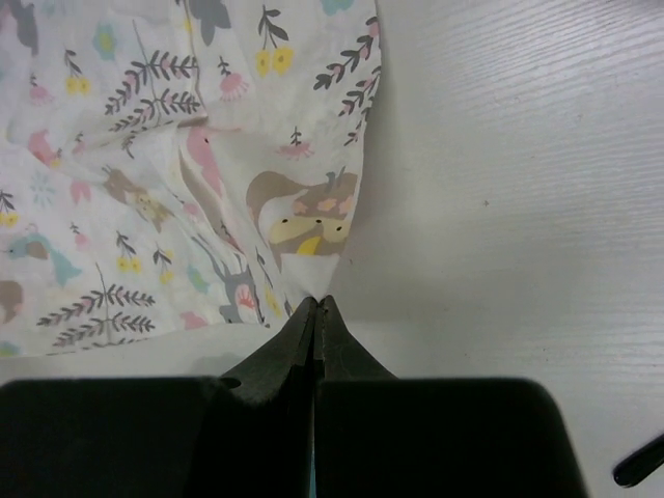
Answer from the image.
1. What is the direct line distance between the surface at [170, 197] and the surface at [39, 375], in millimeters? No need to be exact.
roughly 348 millimeters
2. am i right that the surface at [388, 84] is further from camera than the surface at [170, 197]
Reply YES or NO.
NO
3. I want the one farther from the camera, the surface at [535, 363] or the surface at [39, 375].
The surface at [39, 375].
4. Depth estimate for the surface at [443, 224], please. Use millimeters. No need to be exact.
Roughly 228 millimeters.
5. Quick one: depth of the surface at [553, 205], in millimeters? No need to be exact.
Estimated at 202 millimeters.
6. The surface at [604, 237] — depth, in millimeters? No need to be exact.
Close to 195 millimeters.
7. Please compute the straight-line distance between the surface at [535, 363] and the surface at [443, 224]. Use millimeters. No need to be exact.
91 millimeters or so.
